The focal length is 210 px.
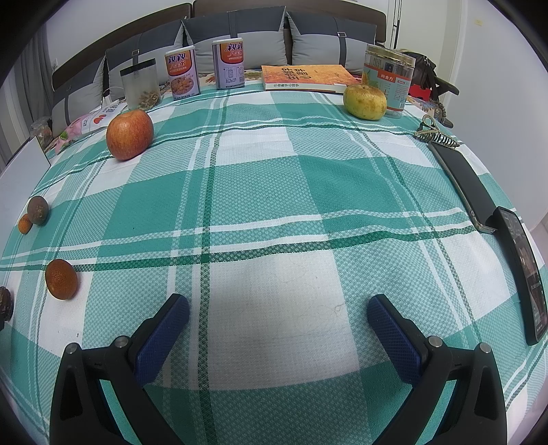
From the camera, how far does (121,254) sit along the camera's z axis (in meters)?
0.126

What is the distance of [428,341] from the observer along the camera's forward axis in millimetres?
60

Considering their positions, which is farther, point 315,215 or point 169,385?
point 315,215

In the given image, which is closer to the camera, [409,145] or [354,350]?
[354,350]

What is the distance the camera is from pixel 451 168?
19.0 cm

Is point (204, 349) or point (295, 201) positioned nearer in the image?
point (204, 349)

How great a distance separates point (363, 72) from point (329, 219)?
0.315m

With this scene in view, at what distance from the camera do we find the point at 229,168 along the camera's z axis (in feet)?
0.591

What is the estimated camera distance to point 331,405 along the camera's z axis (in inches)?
3.00

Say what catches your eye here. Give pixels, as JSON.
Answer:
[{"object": "clear jar", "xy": [389, 80]}]

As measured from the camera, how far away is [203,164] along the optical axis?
7.27 inches

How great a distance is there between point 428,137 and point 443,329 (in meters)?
0.279

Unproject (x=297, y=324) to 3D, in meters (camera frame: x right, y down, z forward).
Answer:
(0.011, 0.046, 0.103)

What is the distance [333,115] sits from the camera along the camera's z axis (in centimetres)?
26.0

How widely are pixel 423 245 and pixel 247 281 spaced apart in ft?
0.423

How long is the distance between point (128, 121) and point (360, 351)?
30.6 centimetres

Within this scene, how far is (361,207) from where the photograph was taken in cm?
15.1

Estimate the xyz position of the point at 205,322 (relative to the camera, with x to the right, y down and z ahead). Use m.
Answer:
(-0.039, 0.047, 0.103)
